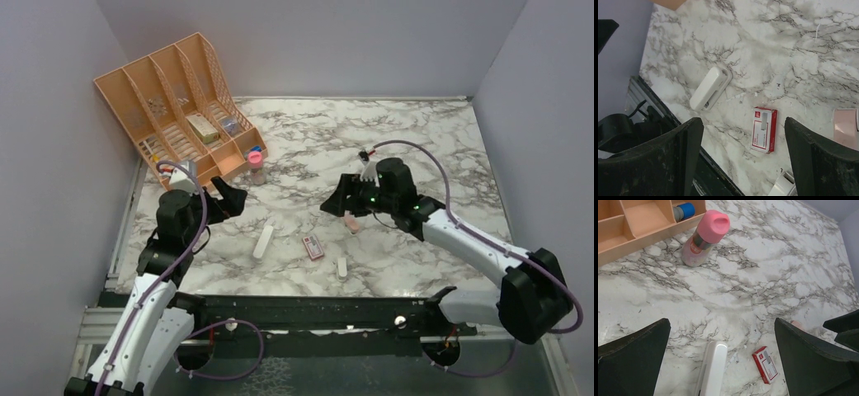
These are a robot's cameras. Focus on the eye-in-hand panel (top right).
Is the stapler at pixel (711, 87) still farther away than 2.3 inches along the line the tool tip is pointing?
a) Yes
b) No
a
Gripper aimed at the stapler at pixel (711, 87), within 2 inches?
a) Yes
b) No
b
